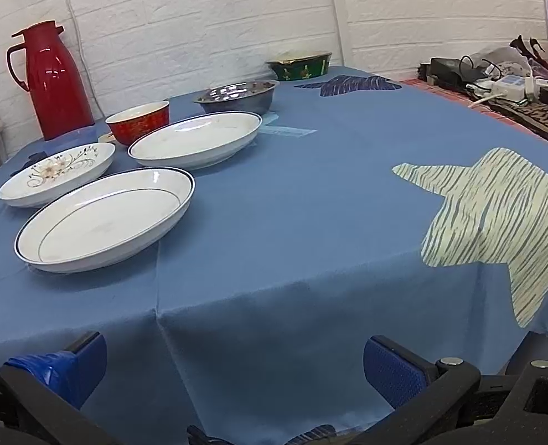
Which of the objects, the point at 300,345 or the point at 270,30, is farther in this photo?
the point at 270,30

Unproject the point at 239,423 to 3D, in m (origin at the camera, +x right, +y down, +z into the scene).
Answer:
(-0.024, 0.154, 0.289)

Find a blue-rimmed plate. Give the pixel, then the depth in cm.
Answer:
(107, 220), 38.2 cm

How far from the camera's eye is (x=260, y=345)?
26.8 cm

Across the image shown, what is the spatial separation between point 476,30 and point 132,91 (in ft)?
3.44

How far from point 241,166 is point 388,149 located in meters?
0.17

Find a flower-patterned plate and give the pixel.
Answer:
(57, 174)

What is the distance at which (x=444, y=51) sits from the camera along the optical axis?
1.11m

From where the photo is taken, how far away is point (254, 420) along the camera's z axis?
29.2 cm

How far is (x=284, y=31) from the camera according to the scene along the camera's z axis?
1003mm

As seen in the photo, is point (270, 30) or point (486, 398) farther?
point (270, 30)

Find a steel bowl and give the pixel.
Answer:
[237,95]

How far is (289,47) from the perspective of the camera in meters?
1.02

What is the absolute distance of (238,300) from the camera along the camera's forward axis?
0.26 metres

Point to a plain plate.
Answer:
[196, 139]

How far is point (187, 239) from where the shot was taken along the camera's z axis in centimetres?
33.3

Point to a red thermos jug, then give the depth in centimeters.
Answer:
(52,80), 82.9 centimeters

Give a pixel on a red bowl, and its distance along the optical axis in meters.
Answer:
[138, 123], 0.579 meters

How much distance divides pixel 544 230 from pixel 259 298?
9.29 inches

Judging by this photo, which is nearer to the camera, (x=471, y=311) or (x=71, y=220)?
(x=471, y=311)

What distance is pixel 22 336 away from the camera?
0.25 meters

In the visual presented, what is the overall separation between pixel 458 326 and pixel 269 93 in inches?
18.22

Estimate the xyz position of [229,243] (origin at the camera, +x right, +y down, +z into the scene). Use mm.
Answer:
(-34, 16, 318)
